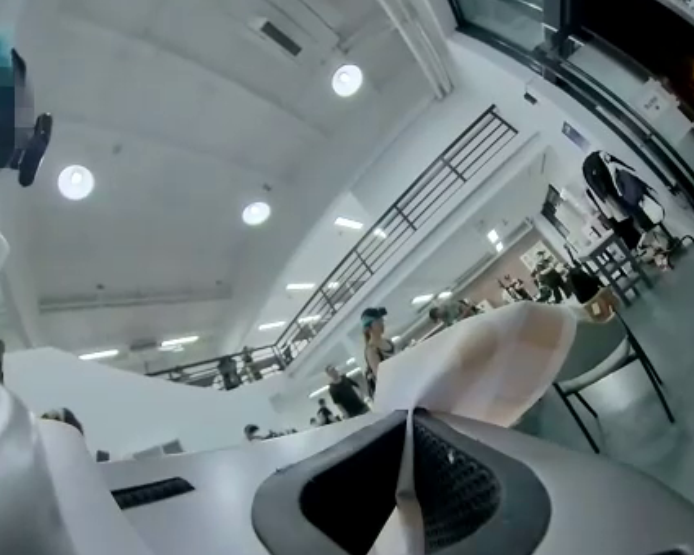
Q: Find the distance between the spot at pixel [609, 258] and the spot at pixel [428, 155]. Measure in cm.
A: 365.1 cm
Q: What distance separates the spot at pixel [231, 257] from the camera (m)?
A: 6.911 m
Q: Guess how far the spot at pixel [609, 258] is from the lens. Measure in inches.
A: 74.6 in
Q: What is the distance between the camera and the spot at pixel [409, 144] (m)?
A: 4.636 m
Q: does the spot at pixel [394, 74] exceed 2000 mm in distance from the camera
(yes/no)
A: yes
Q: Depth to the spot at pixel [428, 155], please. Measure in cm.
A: 438.8 cm
